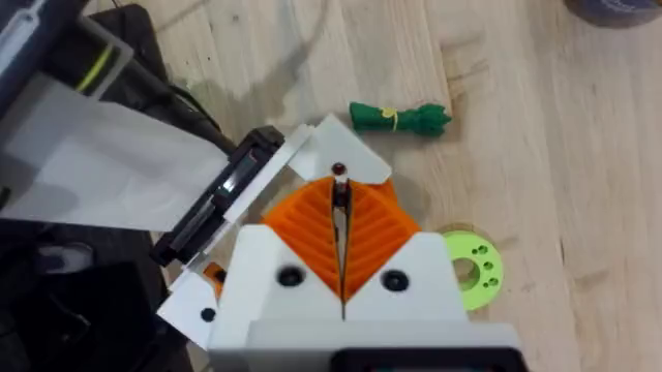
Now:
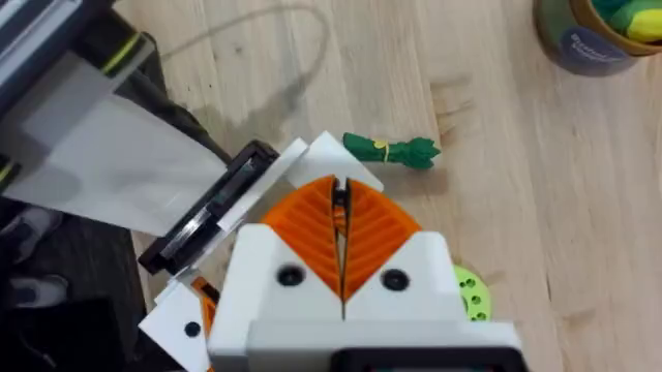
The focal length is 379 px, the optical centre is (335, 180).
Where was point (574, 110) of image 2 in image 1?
[596, 66]
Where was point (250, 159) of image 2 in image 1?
[251, 150]
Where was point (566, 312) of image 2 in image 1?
[579, 274]
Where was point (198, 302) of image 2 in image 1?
[211, 289]
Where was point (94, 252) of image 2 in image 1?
hidden
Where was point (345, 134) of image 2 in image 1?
[352, 104]
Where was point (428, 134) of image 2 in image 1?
[439, 99]
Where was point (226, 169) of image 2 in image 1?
[227, 162]
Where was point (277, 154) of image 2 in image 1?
[280, 140]
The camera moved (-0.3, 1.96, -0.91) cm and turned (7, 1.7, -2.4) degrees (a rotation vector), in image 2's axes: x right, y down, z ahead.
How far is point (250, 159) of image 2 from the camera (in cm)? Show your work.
Match in image 1: (251, 150)
Lens distortion: small
With the camera's turn undone = (251, 150) rotated by (-7, -1.7, 2.4) degrees = (240, 193)
Disparity in y = 193 - 159 = 34 px
Pixels from centre = 193 - 180 = 13 px
Depth = (focal length * move down - pixels from centre * move ahead) / disparity = (379 * 1.96 - 13 * (-0.91)) / 34 = (742.84 - (-11.83)) / 34 = 754.67 / 34 = 22.2 cm
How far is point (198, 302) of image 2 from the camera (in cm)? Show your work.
Match in image 1: (211, 289)
Lens distortion: small
With the camera's turn undone = (211, 289) rotated by (-7, -1.7, 2.4) degrees = (187, 337)
Disparity in y = 337 - 302 = 35 px
Pixels from centre = 337 - 180 = 157 px
Depth = (focal length * move down - pixels from centre * move ahead) / disparity = (379 * 1.96 - 157 * (-0.91)) / 35 = (742.84 - (-142.87)) / 35 = 885.71 / 35 = 25.3 cm
